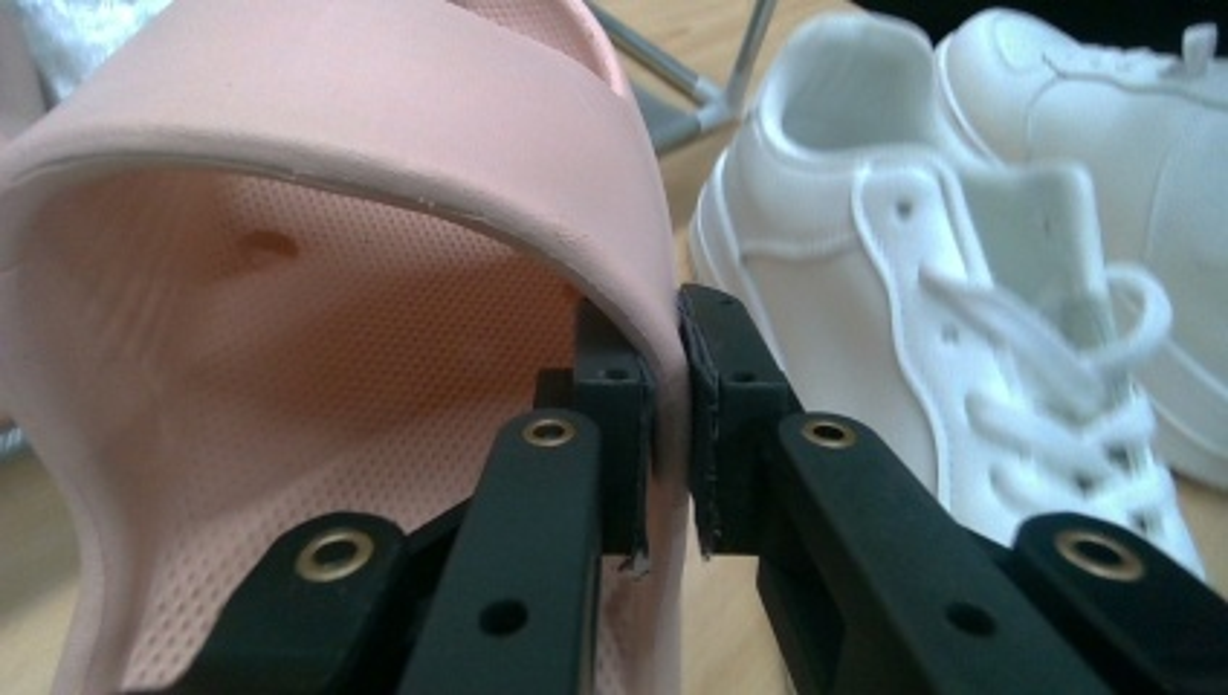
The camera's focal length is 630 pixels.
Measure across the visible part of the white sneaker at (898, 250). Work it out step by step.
Real span: about 14.7 cm
Edges: (748, 121), (1172, 485)
Span in pixels = sqrt((1172 - 748)^2 + (485 - 121)^2) = 559 px
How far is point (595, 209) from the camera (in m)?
0.090
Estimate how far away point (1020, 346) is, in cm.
13.4
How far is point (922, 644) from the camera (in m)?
0.046
